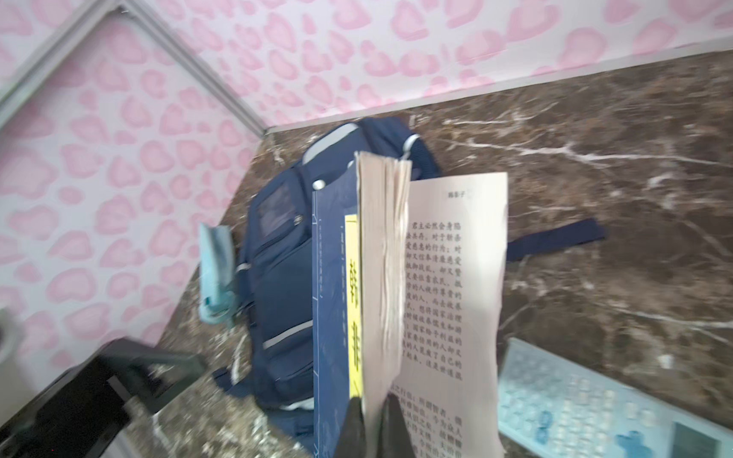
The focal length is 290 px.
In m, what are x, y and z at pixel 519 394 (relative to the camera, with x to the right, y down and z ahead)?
(0.145, 0.147, 0.274)

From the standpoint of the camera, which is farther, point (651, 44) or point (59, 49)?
point (59, 49)

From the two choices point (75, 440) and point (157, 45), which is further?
point (157, 45)

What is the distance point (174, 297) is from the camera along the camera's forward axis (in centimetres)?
74.9

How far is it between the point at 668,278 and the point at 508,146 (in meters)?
0.227

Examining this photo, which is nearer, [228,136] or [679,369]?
[679,369]

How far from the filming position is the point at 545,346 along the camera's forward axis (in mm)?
292

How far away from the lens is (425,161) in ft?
1.340

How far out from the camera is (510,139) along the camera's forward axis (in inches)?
16.38

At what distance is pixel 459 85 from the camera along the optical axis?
0.526 metres

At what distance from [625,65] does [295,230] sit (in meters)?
0.519

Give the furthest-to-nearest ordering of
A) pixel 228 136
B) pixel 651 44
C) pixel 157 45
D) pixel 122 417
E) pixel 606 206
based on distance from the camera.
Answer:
pixel 228 136
pixel 157 45
pixel 651 44
pixel 606 206
pixel 122 417

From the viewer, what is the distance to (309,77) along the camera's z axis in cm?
64.2

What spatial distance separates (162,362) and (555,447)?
33.0 centimetres

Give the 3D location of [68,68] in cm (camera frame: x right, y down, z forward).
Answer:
(-58.0, -29.4, 56.1)

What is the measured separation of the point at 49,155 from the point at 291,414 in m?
0.647

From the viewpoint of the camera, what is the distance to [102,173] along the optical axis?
61.6 cm

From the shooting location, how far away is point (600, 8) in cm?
36.1

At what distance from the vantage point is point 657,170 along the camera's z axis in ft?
1.005

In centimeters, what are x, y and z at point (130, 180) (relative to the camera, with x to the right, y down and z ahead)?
(-53.5, -10.3, 65.5)

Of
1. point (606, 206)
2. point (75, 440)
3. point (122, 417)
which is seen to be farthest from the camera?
point (606, 206)

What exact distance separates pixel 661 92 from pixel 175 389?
0.589m

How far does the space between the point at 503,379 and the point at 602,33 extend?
1.455ft
